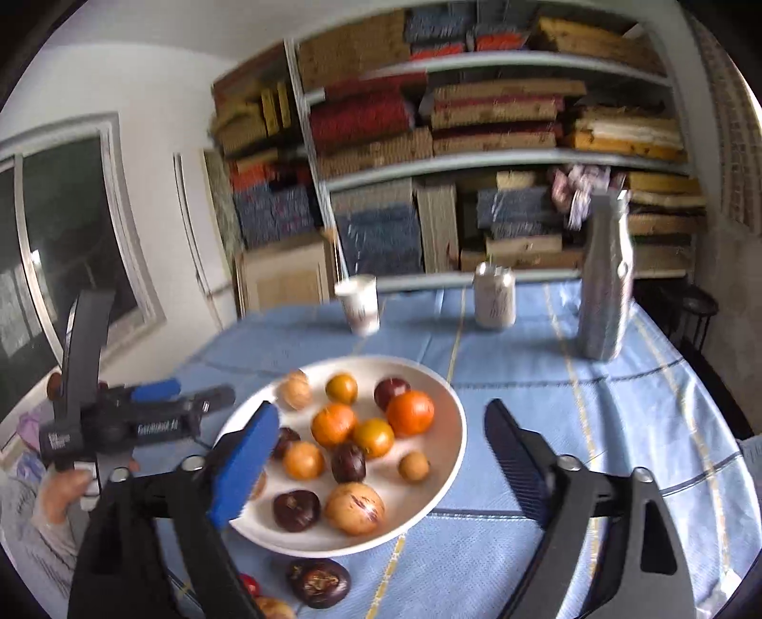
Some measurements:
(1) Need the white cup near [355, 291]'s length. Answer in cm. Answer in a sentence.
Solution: In real life, the white cup near [355, 291] is about 10.8 centimeters long.
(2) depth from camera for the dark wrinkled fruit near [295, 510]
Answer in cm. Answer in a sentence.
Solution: Along the camera's viewing axis, the dark wrinkled fruit near [295, 510] is 19.1 centimeters out.
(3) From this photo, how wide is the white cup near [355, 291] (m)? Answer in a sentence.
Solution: The true width of the white cup near [355, 291] is 0.059 meters.
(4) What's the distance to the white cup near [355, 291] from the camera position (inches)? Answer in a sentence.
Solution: The estimated depth of the white cup near [355, 291] from the camera is 19.0 inches.
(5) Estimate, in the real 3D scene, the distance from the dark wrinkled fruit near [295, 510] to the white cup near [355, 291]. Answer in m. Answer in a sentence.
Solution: As the crow flies, the dark wrinkled fruit near [295, 510] to the white cup near [355, 291] is 0.356 meters.
